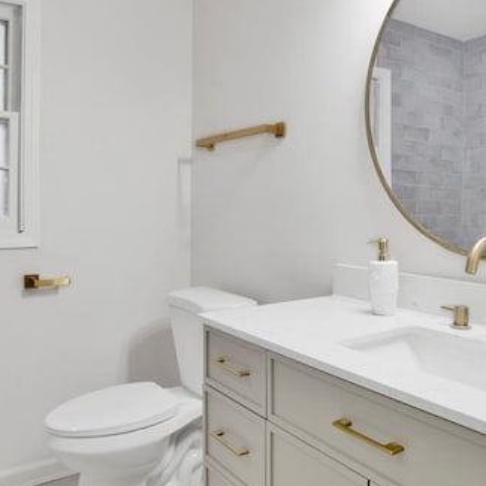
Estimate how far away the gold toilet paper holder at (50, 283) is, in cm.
218.0
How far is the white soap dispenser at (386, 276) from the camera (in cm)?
139.7
